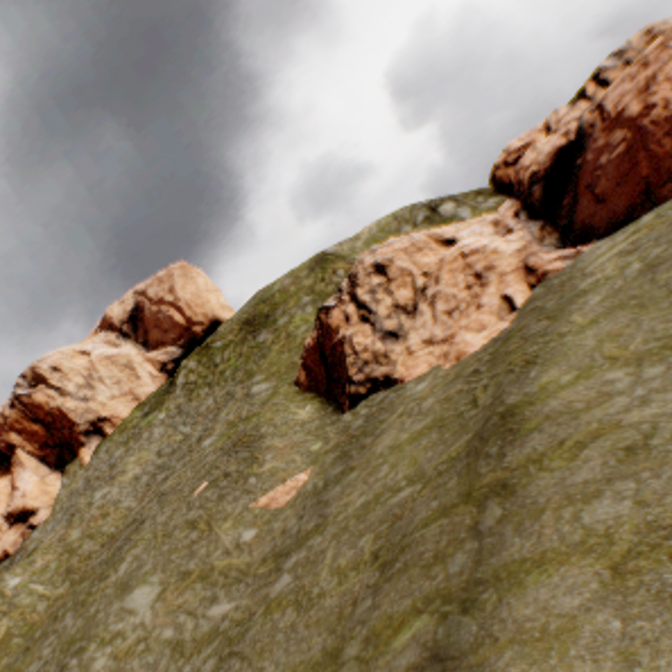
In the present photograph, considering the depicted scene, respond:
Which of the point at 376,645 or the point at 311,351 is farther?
the point at 311,351

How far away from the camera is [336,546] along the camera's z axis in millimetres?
19818

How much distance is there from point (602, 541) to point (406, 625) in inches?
152

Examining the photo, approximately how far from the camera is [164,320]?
67068 mm

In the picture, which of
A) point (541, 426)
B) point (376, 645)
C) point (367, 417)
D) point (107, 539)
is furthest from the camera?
point (107, 539)

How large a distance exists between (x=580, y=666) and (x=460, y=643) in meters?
2.63

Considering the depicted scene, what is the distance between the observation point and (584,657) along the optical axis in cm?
923

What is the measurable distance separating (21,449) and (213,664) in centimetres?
5065

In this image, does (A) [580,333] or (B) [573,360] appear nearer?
(B) [573,360]

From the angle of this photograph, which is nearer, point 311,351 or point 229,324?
point 311,351

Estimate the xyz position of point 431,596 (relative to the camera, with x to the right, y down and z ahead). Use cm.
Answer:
(170, 487, 1341)

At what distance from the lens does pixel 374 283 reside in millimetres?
36621

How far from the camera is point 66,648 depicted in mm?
25967

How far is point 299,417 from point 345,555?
16946 mm

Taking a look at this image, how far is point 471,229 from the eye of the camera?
36083 mm

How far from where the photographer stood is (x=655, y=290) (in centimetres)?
1952

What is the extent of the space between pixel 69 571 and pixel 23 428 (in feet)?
98.1

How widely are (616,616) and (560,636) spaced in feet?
2.46

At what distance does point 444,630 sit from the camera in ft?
39.6

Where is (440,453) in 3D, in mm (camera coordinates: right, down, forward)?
(2743, 3366, 20562)

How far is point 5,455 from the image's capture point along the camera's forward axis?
6520 centimetres

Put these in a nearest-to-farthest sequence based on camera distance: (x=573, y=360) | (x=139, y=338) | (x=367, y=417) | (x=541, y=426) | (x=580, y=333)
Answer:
(x=541, y=426), (x=573, y=360), (x=580, y=333), (x=367, y=417), (x=139, y=338)

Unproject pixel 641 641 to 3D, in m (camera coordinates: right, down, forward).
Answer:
(3.59, 3.72, 9.07)
